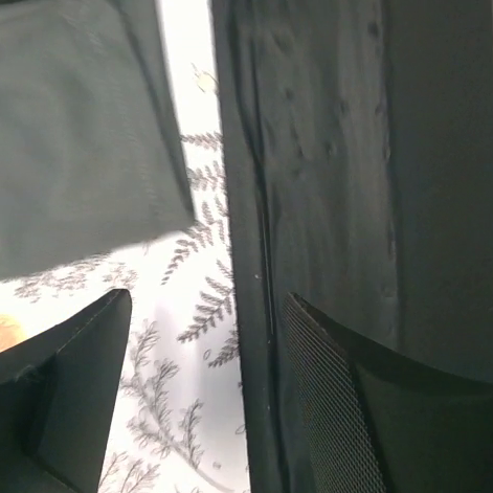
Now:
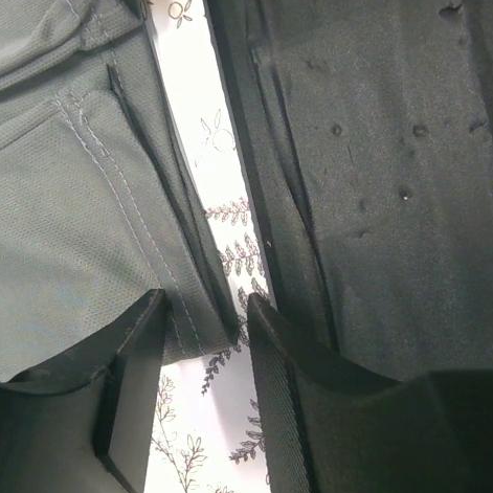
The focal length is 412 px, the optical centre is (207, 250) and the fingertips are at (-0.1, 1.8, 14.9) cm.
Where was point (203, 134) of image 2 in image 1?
[191, 74]
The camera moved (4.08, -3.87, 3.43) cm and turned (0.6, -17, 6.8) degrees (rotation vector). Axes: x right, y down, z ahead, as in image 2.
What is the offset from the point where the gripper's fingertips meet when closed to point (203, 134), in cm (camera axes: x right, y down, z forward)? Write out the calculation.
Match in image 1: (191, 74)
Lens distortion: small
With the camera's turn undone = (191, 74) rotated by (-0.6, 17, -6.8) degrees = (294, 70)
Disparity in x = 294 - 203 = 91 px
Pixels from centre = 294 - 207 = 87 px
Depth = (focal length * move right - pixels from centre * move ahead) / disparity = (412 * 4.08 - 87 * 3.43) / 91 = (1680.96 - 298.41) / 91 = 1382.55 / 91 = 15.2 cm
Right of the camera = (x - centre x) * depth / focal length = (203 - 207) * 15.2 / 412 = -0.1 cm
Down from the camera = (y - centre y) * depth / focal length = (134 - 250) * 15.2 / 412 = -4.3 cm
Offset = (right, down, depth) - fingertips = (-0.1, -4.3, 15.2) - (-0.1, 1.8, 14.9) = (0.0, -6.1, 0.3) cm
Between the fingers? no
